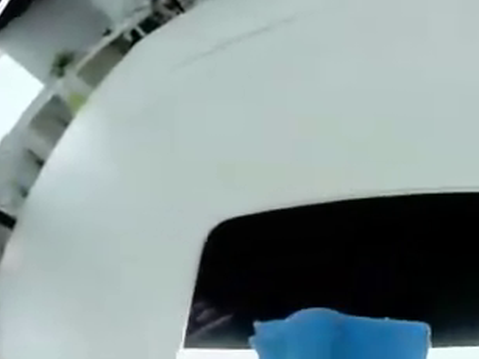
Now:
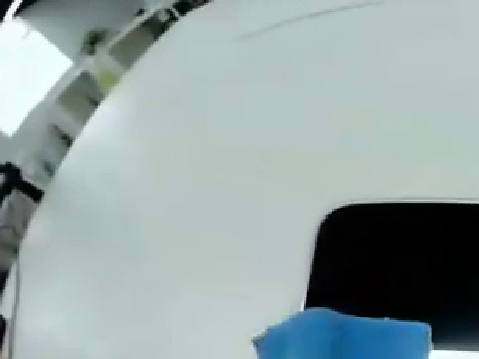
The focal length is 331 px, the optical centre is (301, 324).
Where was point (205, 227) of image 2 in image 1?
[142, 243]
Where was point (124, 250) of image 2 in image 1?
[82, 267]
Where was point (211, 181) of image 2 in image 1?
[150, 202]
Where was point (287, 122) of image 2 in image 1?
[213, 142]
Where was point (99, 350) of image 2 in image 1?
[63, 356]
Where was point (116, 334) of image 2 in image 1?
[76, 342]
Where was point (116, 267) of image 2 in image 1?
[76, 283]
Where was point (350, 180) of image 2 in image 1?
[254, 192]
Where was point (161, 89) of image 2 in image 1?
[121, 112]
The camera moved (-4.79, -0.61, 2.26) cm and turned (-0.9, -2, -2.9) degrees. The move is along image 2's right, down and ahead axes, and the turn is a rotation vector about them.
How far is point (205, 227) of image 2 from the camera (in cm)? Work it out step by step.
In image 1: (142, 243)
Lens distortion: too large to triangulate
Estimated depth ~ 21.7 cm
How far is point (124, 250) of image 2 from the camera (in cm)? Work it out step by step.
In image 1: (82, 267)
Lens distortion: too large to triangulate
Estimated depth ~ 25.6 cm
